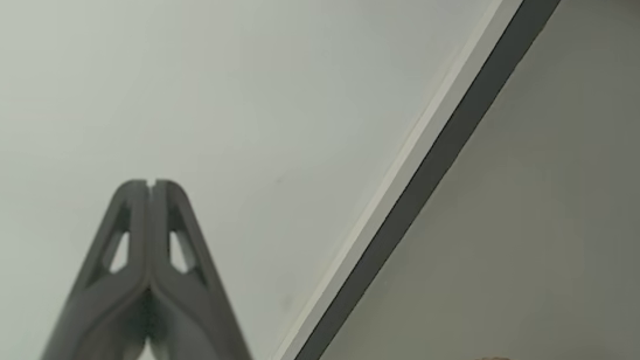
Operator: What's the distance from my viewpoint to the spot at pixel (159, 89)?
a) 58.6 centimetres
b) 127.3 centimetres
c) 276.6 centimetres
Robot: a
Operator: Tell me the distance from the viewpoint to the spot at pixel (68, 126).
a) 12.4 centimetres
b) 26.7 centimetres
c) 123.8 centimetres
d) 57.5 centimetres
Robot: d
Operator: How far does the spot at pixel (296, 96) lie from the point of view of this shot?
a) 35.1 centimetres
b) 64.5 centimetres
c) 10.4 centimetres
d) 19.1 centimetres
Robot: b
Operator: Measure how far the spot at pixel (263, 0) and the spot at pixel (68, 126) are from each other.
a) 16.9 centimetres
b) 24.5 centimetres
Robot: b
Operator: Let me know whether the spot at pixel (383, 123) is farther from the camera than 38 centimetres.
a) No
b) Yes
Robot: b
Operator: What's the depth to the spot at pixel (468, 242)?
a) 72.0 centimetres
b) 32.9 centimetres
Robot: a
